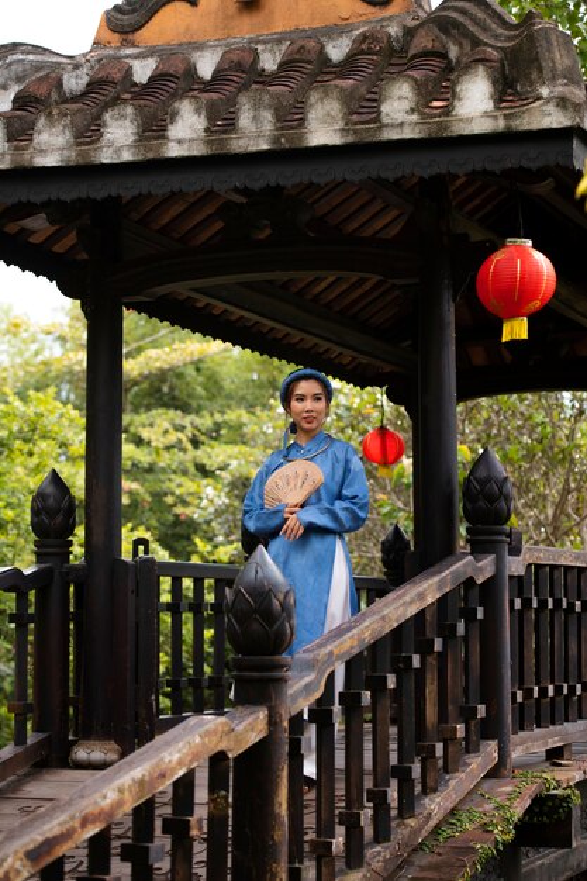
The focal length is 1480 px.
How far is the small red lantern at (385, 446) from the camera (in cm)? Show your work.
Opposite edges: (361, 446), (405, 446)
Real span ≈ 30.3 cm
Span in the image = 405 − 361 = 44 px
Distance from the camera = focal length × real span ÷ span in the image = 1480 × 30.3 ÷ 44 = 1019.2 cm
